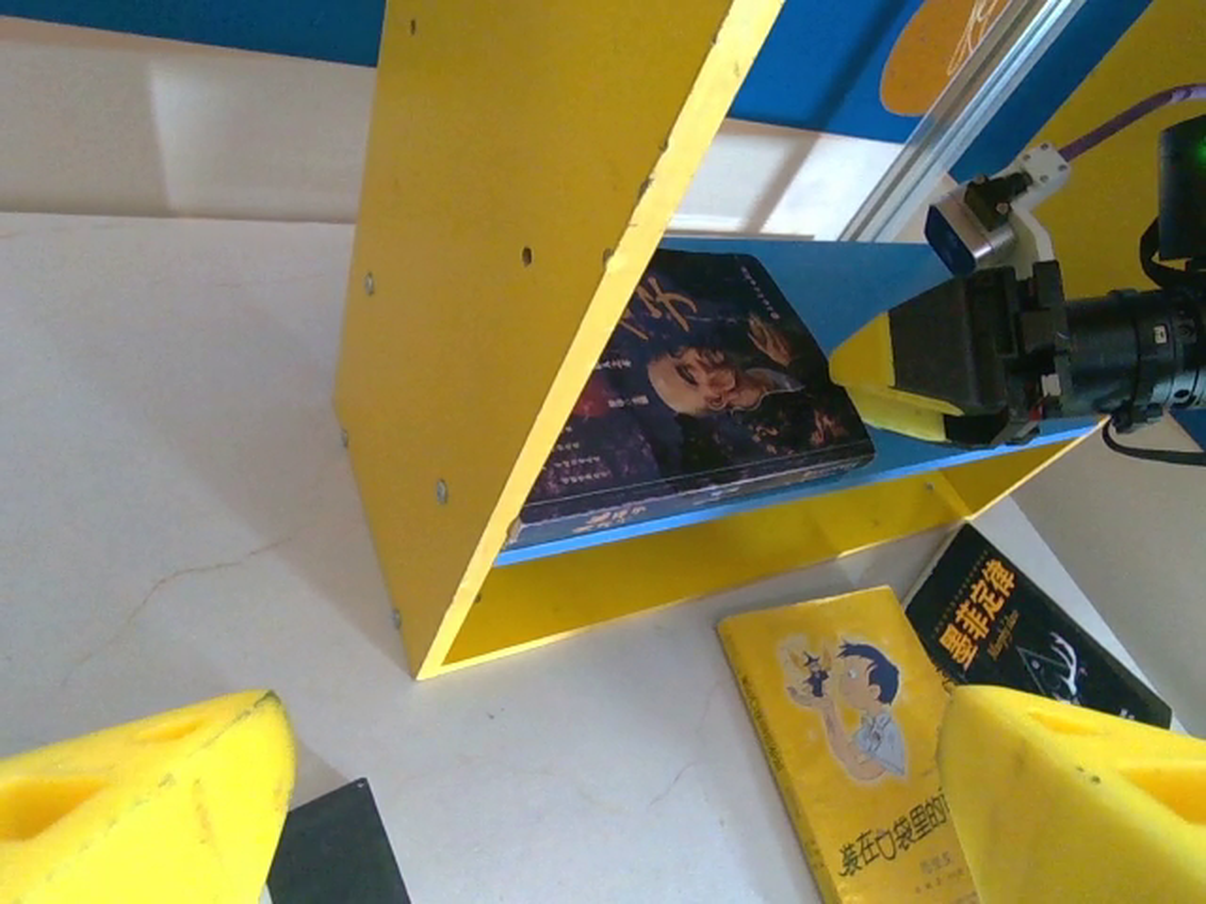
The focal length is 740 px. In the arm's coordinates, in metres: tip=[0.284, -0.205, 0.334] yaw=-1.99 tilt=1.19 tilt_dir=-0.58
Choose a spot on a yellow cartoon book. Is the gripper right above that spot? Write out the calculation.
Yellow cartoon book: at (843, 692)
Where the gripper would land: below the picture
Offset right in the picture: about 0.277 m
Offset up in the picture: about 0.162 m
Picture right, in the arm's axes = (cos(yaw), sin(yaw)) = (cos(-1.99), sin(-1.99)) = (-0.407, -0.913)
Picture up, in the arm's axes = (-sin(yaw), cos(yaw)) = (0.913, -0.407)
Move = offset right * picture right + offset up * picture up = 0.277 * (-0.407, -0.913) + 0.162 * (0.913, -0.407) = (0.035, -0.319) m
Target = tip + move = (0.284, -0.205) + (0.035, -0.319) = (0.319, -0.524) m
Distance to move = sqrt(0.035^2 + (-0.319)^2) = 0.321 m
Lined up (within 0.02 m)? 0.321 >= 0.02, so no
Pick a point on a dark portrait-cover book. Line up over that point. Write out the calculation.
Dark portrait-cover book: at (709, 403)
Where the gripper would land: below the picture
Offset right in the picture: about 0.104 m
Offset up in the picture: about 0.218 m
Picture right, in the arm's axes = (cos(yaw), sin(yaw)) = (cos(-1.99), sin(-1.99)) = (-0.407, -0.913)
Picture up, in the arm's axes = (-sin(yaw), cos(yaw)) = (0.913, -0.407)
Move = offset right * picture right + offset up * picture up = 0.104 * (-0.407, -0.913) + 0.218 * (0.913, -0.407) = (0.157, -0.184) m
Target = tip + move = (0.284, -0.205) + (0.157, -0.184) = (0.441, -0.389) m
Distance to move = sqrt(0.157^2 + (-0.184)^2) = 0.242 m
Lined up before moving (within 0.02 m)? 0.242 >= 0.02, so no
